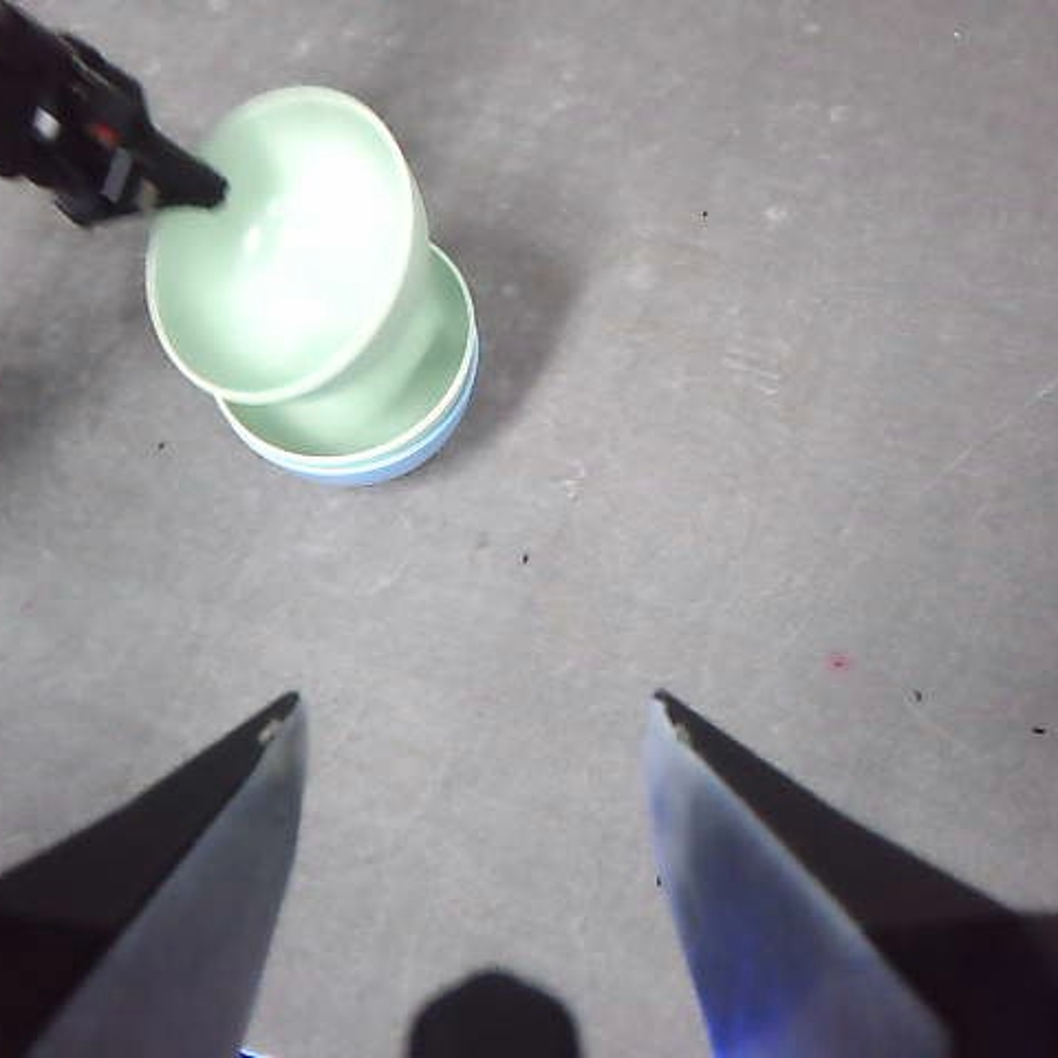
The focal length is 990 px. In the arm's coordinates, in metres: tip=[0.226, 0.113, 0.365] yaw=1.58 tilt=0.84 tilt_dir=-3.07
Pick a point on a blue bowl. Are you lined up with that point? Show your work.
Blue bowl: pixel (393, 463)
Spot straight below the gripper: (523, 955)
Offset right in the picture ≈ -0.060 m
Offset up in the picture ≈ 0.216 m
Picture right, in the arm's axes = (cos(yaw), sin(yaw)) = (cos(1.58), sin(1.58)) = (-0.009, 1.000)
Picture up, in the arm's axes = (-sin(yaw), cos(yaw)) = (-1.000, -0.009)
Move = offset right × picture right + offset up × picture up = -0.060 × (-0.009, 1.000) + 0.216 × (-1.000, -0.009) = (-0.215, -0.062) m
New position = tip + move = (0.226, 0.113) + (-0.215, -0.062) = (0.011, 0.051) m
Length of the move = √((-0.215)² + (-0.062)²) = 0.224 m
Lined up (within 0.02 m)? 0.224 ≥ 0.02, so no
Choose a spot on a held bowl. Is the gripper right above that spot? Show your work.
Held bowl: pixel (287, 232)
Spot straight below the gripper: (523, 955)
Offset right in the picture ≈ -0.098 m
Offset up in the picture ≈ 0.285 m
Picture right, in the arm's axes = (cos(yaw), sin(yaw)) = (cos(1.58), sin(1.58)) = (-0.009, 1.000)
Picture up, in the arm's axes = (-sin(yaw), cos(yaw)) = (-1.000, -0.009)
Move = offset right × picture right + offset up × picture up = -0.098 × (-0.009, 1.000) + 0.285 × (-1.000, -0.009) = (-0.284, -0.101) m
New position = tip + move = (0.226, 0.113) + (-0.284, -0.101) = (-0.058, 0.012) m
Length of the move = √((-0.284)² + (-0.101)²) = 0.301 m
Lined up (within 0.02 m)? 0.301 ≥ 0.02, so no
